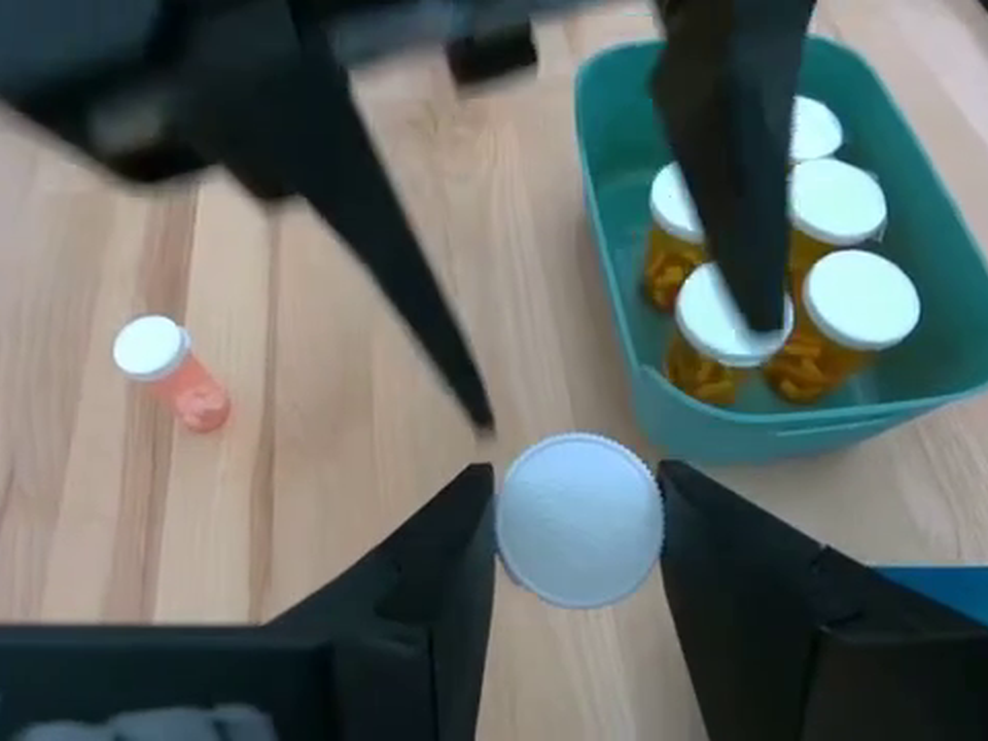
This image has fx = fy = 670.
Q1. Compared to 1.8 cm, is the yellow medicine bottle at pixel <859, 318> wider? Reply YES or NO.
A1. YES

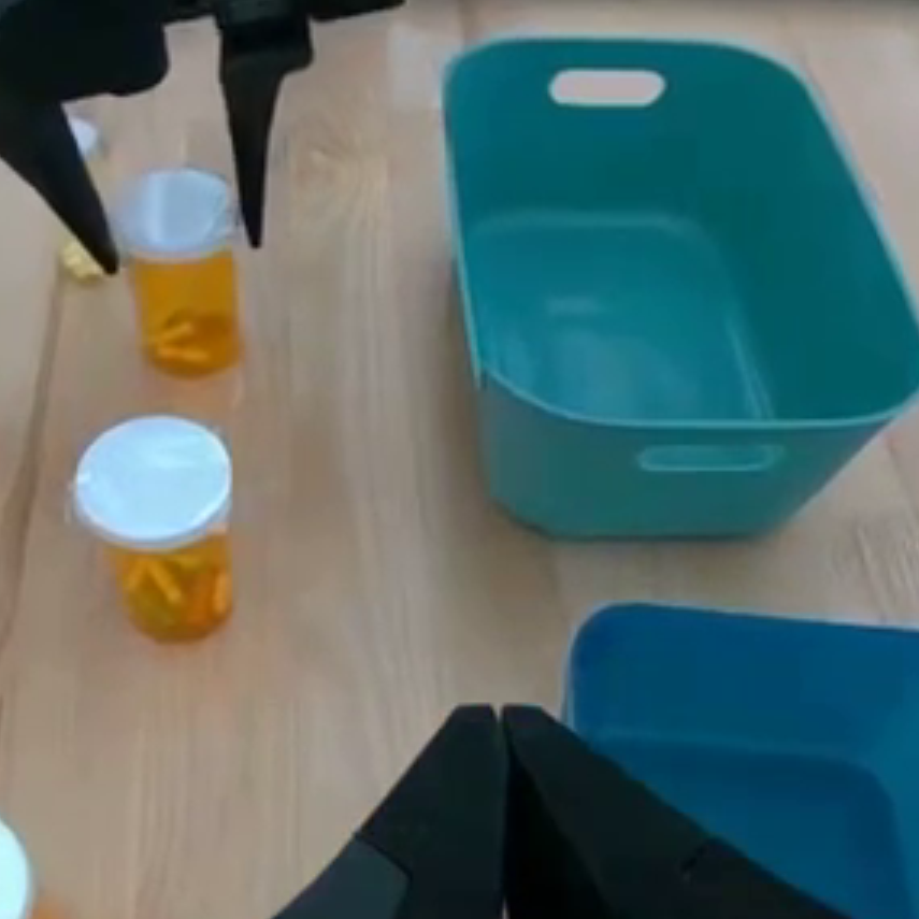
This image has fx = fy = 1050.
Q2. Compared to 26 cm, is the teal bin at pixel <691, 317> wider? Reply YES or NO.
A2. NO

